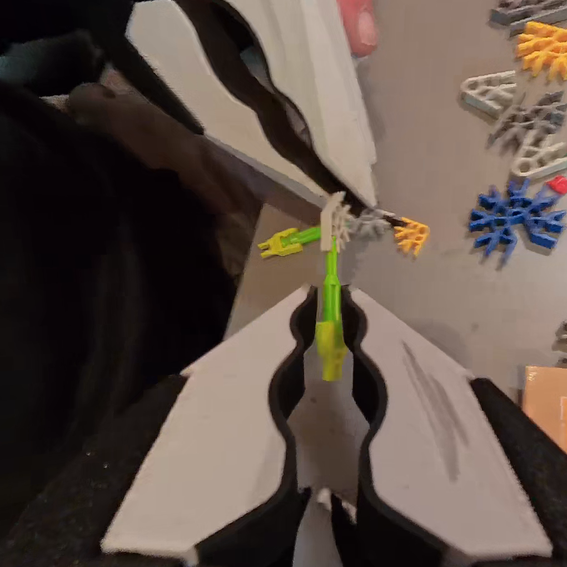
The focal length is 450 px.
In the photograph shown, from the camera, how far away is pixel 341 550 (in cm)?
15.6

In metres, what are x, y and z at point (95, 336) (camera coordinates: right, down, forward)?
(-0.086, 0.027, 0.220)

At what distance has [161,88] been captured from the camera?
7.01 inches

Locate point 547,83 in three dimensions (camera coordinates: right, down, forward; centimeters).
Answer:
(12.5, -9.1, 20.9)

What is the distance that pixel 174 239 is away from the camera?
291 millimetres

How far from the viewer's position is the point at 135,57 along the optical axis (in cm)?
17.8

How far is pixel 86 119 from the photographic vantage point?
43.4 centimetres

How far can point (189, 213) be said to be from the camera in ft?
1.094

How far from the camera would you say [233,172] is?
376 mm

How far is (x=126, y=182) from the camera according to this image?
28.9 cm

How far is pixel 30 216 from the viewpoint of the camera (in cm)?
23.1
